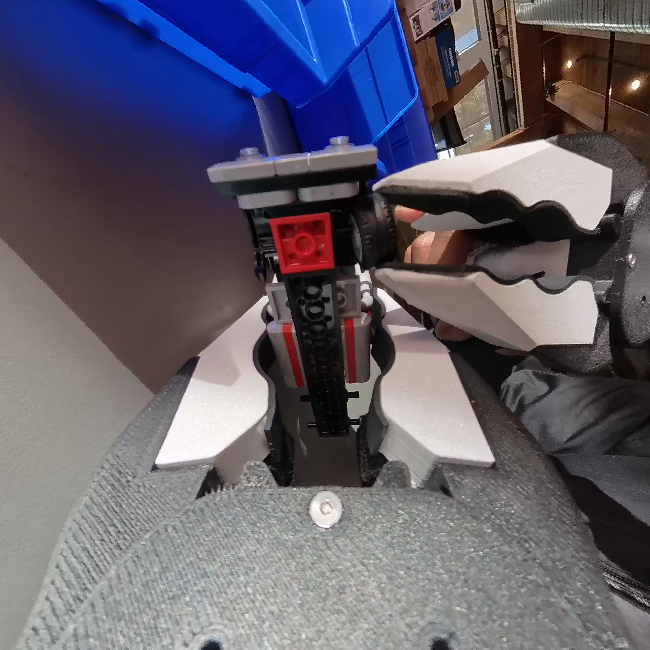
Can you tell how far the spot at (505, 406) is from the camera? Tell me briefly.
Around 75 millimeters.
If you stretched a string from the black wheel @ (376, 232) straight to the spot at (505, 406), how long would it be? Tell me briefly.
Roughly 59 millimeters in a straight line.
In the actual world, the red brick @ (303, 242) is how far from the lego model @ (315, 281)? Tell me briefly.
About 12 millimeters.
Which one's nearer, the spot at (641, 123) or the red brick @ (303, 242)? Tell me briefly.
The red brick @ (303, 242) is in front.
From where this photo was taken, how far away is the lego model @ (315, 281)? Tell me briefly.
Around 83 millimeters.
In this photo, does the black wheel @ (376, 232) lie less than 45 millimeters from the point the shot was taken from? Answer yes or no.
No.
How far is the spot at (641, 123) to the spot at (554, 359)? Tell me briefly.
Close to 5623 millimeters.
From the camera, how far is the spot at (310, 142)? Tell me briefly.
Approximately 243 millimeters.
